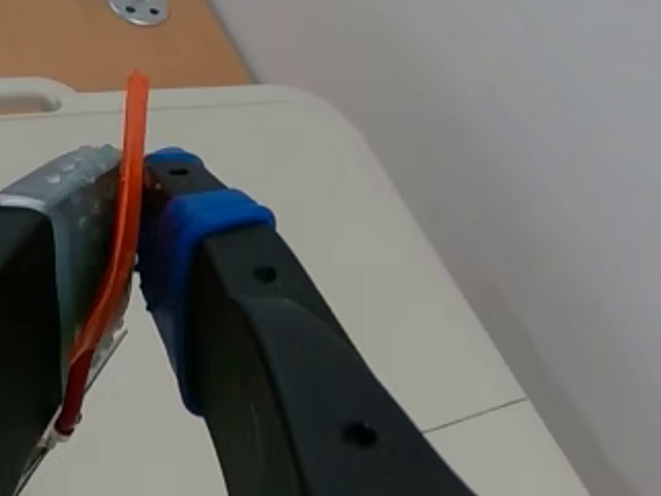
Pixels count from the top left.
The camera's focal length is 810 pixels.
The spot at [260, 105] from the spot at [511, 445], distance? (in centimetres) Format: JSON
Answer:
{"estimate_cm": 27.2}
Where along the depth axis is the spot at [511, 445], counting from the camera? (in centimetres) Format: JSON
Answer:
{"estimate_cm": 49.0}
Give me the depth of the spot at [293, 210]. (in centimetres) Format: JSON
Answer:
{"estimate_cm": 52.5}
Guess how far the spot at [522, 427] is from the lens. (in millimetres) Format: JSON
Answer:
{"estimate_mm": 503}
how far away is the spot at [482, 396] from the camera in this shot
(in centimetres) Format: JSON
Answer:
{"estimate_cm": 50.2}
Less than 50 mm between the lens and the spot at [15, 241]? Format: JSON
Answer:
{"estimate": false}
